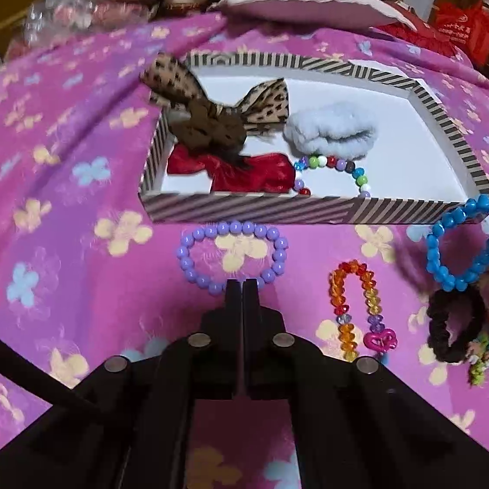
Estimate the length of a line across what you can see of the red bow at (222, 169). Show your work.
Actual span ~ 10.5 cm
Edge pixels: (167, 164), (294, 176)
Span in pixels = sqrt((294 - 167)**2 + (176 - 164)**2) = 128 px
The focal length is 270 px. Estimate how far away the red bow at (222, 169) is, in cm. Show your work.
Distance from the camera = focal length * actual span / span in pixels = 270 * 10.5 / 128 = 22.1 cm
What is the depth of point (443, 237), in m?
0.197
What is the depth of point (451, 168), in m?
0.244
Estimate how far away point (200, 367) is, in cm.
7.1
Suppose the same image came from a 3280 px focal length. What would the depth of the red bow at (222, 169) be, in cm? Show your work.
Distance from the camera = focal length * actual span / span in pixels = 3280 * 10.5 / 128 = 269.1 cm
